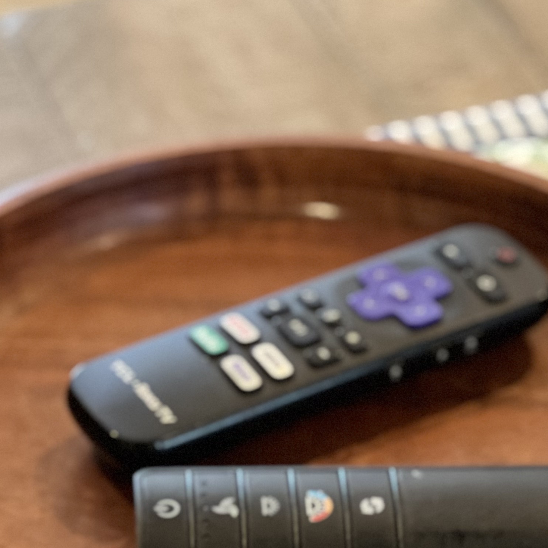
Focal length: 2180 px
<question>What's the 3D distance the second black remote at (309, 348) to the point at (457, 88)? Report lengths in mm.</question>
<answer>255 millimeters</answer>
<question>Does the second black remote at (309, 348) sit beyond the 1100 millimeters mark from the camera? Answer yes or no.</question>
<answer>no</answer>
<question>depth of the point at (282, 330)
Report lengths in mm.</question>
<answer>649 millimeters</answer>
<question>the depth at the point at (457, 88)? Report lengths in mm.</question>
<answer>862 millimeters</answer>
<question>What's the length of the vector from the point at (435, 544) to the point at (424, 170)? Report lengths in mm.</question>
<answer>173 millimeters</answer>
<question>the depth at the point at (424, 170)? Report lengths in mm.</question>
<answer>713 millimeters</answer>
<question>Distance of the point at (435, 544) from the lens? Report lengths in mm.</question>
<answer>590 millimeters</answer>
